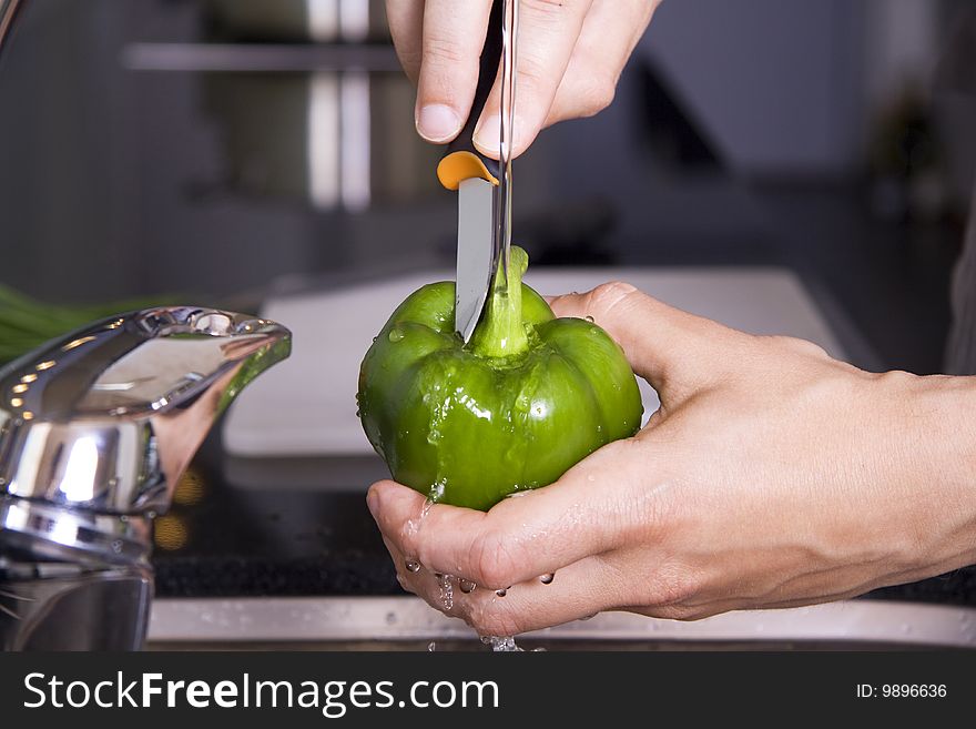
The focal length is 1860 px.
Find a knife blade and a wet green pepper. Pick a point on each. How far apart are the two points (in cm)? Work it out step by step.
Knife blade: pixel (475, 252), depth ≈ 58.3 cm
Wet green pepper: pixel (492, 394), depth ≈ 56.4 cm
Gap in the image plane ≈ 4.4 cm
Depth gap = 58.3 - 56.4 = 1.9 cm
Total distance = √(gap in the image plane² + depth gap²) = √(4.4² + 1.9²) = 4.8 cm
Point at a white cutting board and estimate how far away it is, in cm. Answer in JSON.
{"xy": [362, 313], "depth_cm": 95.9}
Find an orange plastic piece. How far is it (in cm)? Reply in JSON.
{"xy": [463, 170], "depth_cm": 57.6}
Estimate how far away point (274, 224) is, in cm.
126.9
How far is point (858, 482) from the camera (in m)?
0.58
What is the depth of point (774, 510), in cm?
57.4
